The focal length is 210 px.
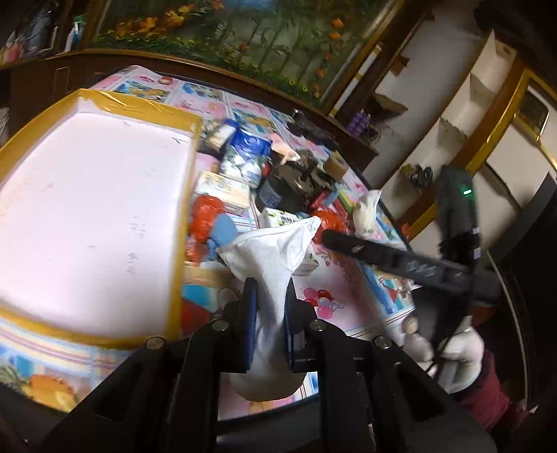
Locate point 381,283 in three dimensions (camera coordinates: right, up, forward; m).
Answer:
(0.181, -0.085, 0.301)

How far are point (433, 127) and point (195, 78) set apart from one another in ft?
5.079

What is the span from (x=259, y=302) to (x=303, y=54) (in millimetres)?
1623

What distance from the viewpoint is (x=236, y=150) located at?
26.6cm

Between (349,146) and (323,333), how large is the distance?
1719 mm

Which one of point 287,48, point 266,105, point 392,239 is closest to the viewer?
point 392,239

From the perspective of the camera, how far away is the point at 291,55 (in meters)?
1.110

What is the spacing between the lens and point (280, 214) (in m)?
0.247

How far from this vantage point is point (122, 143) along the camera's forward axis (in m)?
0.222

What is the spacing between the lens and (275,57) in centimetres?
110.2

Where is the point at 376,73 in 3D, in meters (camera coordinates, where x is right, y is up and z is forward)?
(0.867, 1.250, 1.221)

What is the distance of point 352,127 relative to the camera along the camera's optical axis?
1464 millimetres

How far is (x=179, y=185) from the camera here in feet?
0.753

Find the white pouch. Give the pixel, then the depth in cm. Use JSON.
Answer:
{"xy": [275, 251], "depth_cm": 11.9}

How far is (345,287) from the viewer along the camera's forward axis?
0.838 ft

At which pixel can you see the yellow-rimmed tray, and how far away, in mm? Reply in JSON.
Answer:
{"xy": [181, 167], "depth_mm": 251}

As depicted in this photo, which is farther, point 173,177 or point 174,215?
point 173,177

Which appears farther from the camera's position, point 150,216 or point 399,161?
point 399,161

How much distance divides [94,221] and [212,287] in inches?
4.93
